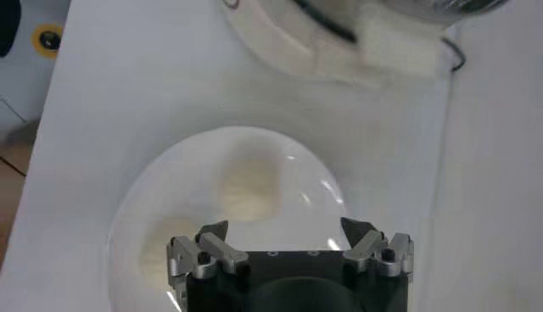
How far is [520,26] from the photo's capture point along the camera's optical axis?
0.437m

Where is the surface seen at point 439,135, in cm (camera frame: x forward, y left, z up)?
(50.9, -30.5, 4.7)

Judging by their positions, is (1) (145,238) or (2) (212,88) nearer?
(1) (145,238)

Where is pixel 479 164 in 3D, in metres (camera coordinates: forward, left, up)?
(0.448, -0.334, -0.005)

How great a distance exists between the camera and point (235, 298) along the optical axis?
132 mm

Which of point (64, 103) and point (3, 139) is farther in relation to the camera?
point (3, 139)

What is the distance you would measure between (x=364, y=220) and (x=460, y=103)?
28.1 centimetres

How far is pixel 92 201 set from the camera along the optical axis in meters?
0.316

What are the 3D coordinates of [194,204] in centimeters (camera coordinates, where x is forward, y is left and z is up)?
(35.0, 9.9, -5.5)

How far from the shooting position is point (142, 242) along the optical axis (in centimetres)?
32.5

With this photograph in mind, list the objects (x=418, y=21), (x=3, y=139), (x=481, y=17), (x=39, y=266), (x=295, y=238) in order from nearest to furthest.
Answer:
(x=418, y=21) < (x=39, y=266) < (x=295, y=238) < (x=481, y=17) < (x=3, y=139)

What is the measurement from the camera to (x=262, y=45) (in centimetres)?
36.0

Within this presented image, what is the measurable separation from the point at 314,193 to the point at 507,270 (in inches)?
11.31

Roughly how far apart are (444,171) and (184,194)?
44.8 centimetres

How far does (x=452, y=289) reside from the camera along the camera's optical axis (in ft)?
1.475

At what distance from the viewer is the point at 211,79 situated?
1.205 ft

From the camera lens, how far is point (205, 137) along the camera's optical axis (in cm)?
34.3

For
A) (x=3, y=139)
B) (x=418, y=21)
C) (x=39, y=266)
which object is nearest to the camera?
(x=418, y=21)

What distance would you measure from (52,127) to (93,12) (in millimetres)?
142

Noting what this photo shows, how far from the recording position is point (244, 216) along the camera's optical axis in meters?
0.374

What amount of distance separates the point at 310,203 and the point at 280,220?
49 millimetres

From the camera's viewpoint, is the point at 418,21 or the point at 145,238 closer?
the point at 418,21

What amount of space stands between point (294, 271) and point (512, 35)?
541 mm
